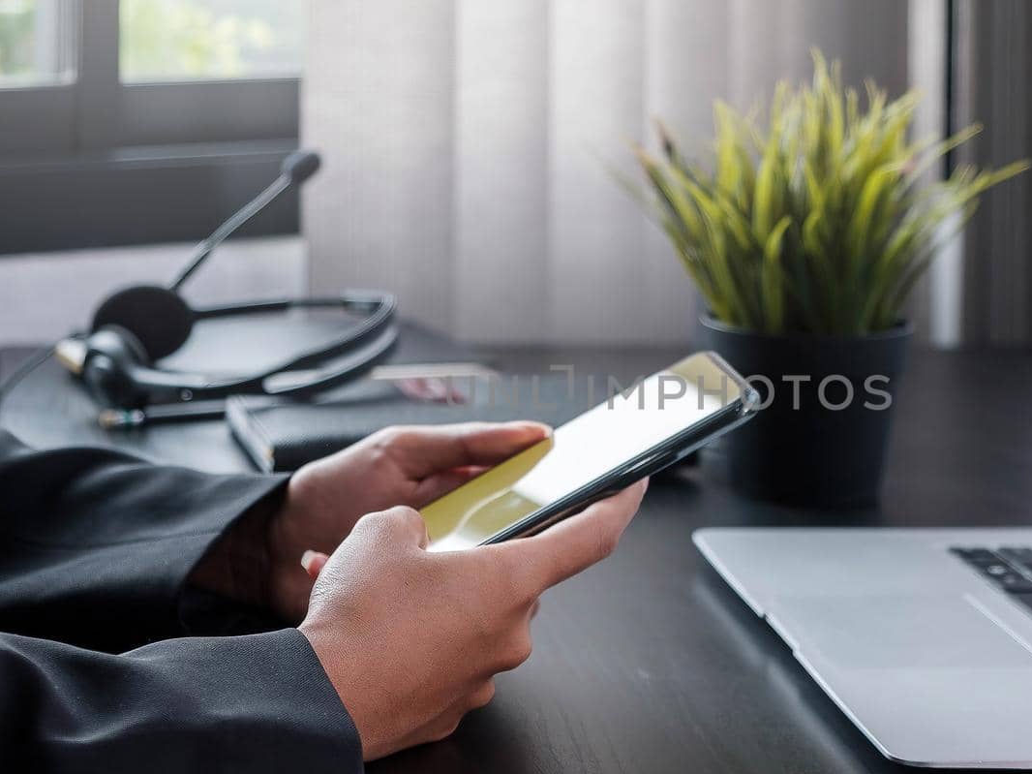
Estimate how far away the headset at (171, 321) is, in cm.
166.0
